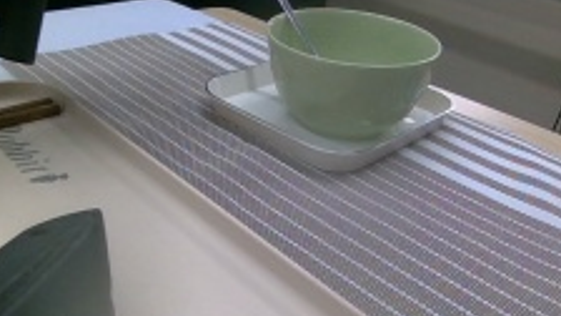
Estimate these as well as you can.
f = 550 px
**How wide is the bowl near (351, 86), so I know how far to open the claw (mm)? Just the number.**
100

